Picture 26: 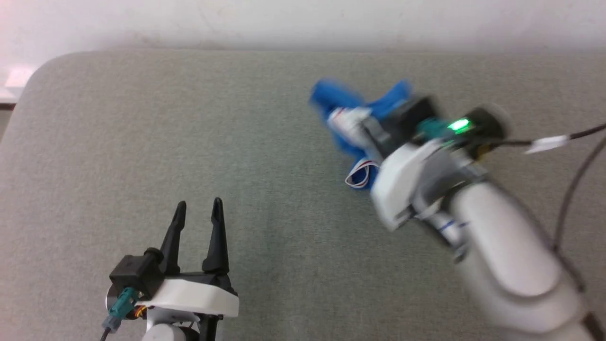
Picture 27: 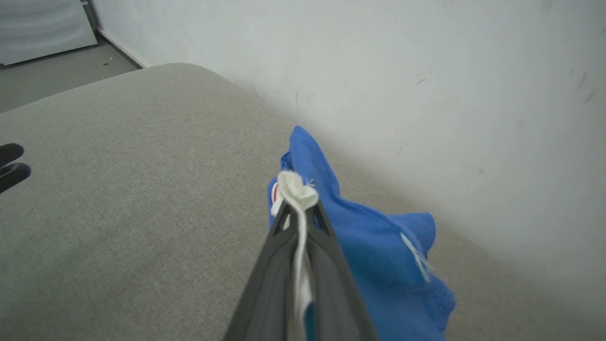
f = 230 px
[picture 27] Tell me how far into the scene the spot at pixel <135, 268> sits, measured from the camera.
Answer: Estimated at 22.2 cm.
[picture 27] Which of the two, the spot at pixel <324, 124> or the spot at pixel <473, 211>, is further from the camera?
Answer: The spot at pixel <324, 124>.
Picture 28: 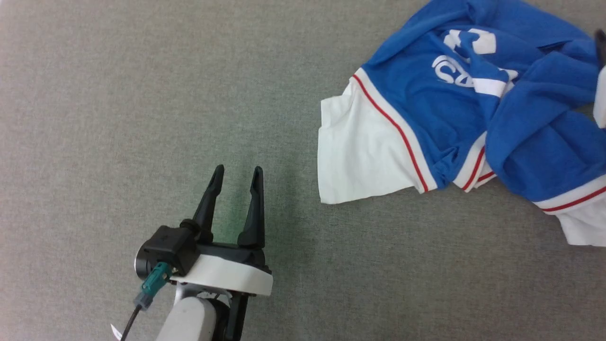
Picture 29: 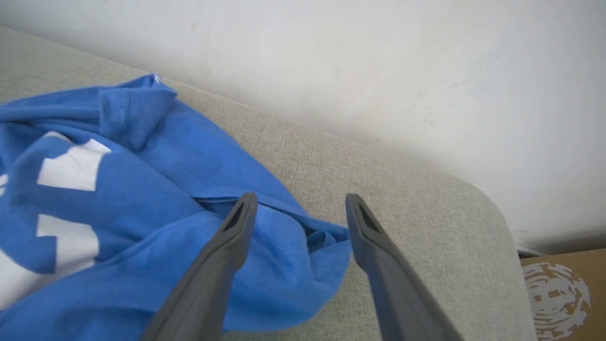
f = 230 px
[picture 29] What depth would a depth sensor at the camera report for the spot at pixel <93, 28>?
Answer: Looks like 28.5 cm.
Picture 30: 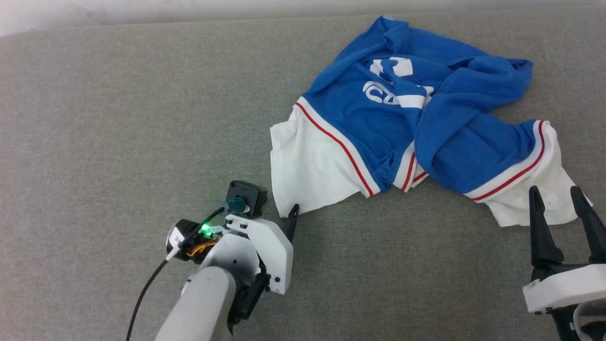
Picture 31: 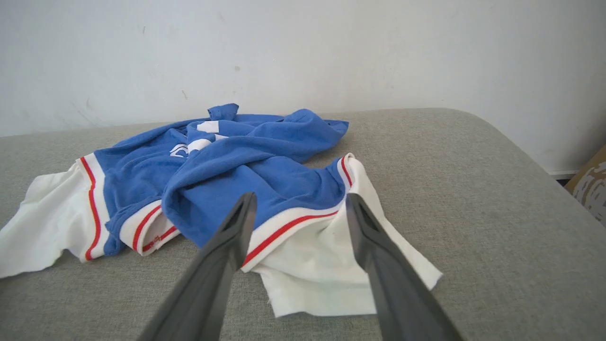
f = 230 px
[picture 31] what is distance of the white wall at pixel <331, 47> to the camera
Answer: It's about 43.2 cm away.
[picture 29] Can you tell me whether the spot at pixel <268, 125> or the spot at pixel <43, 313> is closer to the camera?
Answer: It looks like the spot at pixel <43, 313> is nearer.
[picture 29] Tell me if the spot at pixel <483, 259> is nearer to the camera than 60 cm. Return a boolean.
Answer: true
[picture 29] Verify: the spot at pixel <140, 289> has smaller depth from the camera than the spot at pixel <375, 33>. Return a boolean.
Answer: true
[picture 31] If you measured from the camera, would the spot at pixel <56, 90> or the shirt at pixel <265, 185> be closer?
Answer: The shirt at pixel <265, 185> is closest.
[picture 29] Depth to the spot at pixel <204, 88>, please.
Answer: Estimated at 34.3 cm.
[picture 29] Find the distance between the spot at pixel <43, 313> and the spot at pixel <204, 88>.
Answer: I get 32.3 cm.
